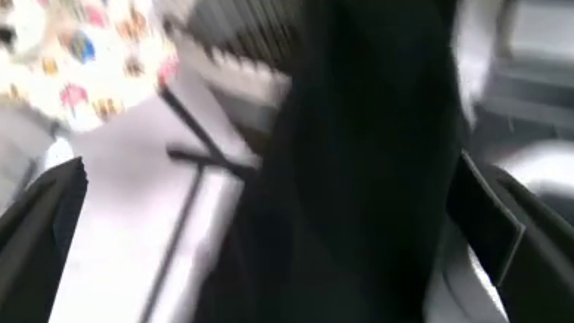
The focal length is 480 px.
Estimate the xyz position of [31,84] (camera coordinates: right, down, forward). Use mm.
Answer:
(-397, -120, 711)

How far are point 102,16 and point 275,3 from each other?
0.664 meters

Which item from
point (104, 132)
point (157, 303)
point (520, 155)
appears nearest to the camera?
point (520, 155)

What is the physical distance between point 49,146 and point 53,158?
75 millimetres

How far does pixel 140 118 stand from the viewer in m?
1.498

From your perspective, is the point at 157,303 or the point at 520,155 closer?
the point at 520,155

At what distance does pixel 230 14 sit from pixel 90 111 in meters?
0.654

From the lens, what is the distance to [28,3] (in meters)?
0.580

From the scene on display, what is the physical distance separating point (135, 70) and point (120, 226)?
0.746 m

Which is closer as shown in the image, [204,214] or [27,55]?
[27,55]

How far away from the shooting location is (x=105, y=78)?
2.459 feet

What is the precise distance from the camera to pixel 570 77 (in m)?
0.378

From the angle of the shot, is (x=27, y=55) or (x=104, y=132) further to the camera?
(x=104, y=132)

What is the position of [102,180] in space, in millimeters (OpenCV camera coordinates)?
(-575, 60, 1441)

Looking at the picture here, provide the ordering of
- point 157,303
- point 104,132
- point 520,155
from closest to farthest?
point 520,155
point 157,303
point 104,132

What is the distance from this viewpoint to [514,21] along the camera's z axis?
401 millimetres

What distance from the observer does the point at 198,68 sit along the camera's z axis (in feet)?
3.274

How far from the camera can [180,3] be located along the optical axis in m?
1.181

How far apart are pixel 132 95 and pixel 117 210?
70.5 cm

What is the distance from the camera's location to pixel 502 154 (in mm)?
389

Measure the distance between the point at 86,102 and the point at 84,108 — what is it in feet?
0.035

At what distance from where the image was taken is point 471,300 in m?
0.352

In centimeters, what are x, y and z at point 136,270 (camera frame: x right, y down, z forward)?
(-41.8, 30.5, 128.5)
